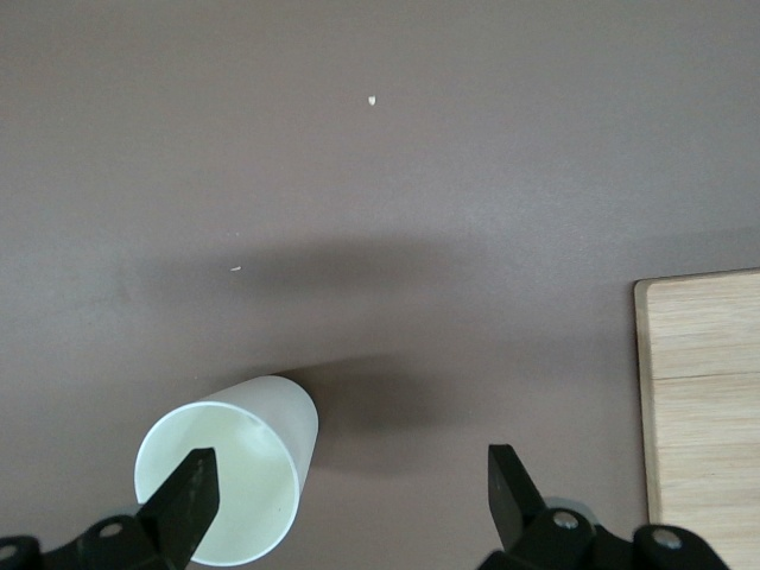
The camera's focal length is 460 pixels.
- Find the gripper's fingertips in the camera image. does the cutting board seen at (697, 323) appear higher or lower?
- The cutting board seen at (697, 323) is higher in the camera image.
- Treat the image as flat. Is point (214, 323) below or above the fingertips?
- Point (214, 323) appears above the fingertips in the image.
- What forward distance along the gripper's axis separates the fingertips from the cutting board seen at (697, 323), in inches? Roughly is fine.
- Approx. 3 inches.
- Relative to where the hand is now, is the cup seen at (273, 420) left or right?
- From what I can see, left.
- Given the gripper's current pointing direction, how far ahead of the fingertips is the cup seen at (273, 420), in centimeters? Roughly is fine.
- 4 centimeters ahead.
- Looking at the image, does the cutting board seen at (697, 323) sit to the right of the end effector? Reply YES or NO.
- YES.
